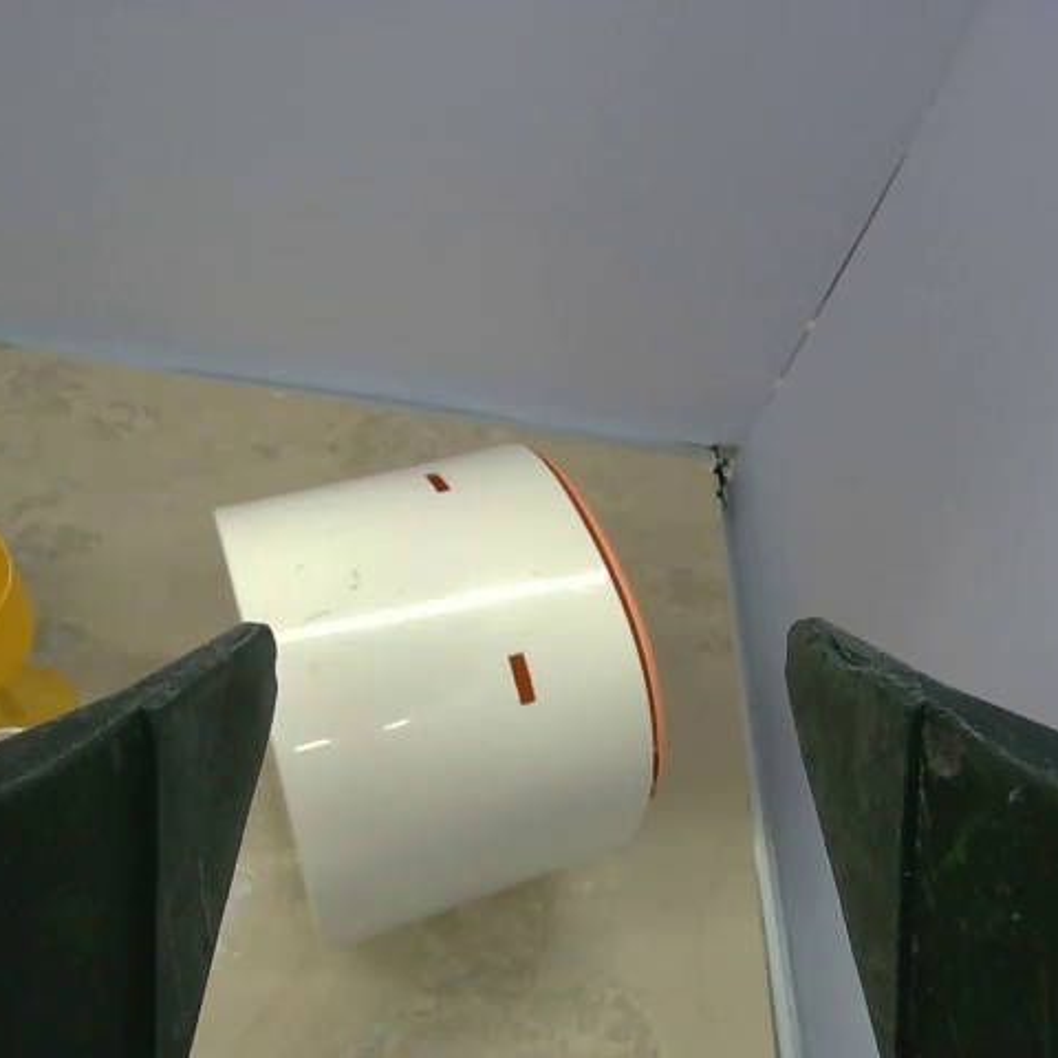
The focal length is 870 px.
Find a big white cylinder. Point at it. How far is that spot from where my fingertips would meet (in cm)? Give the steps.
Where the fingertips would meet: at (524, 632), depth ~ 15.0 cm
Big white cylinder: at (463, 732), depth ~ 36.9 cm
Ahead = object depth - fingertip depth = 36.9 - 15.0 = 21.9 cm
Right of the fingertips ~ -2.7 cm
Down from the fingertips ~ 6.6 cm
Total distance = sqrt(ahead**2 + right**2 + down**2) = sqrt(21.9**2 + (-2.7)**2 + 6.6**2) = 23.0 cm
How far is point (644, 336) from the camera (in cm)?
75.8
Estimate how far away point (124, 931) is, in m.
0.096
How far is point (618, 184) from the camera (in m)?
0.648
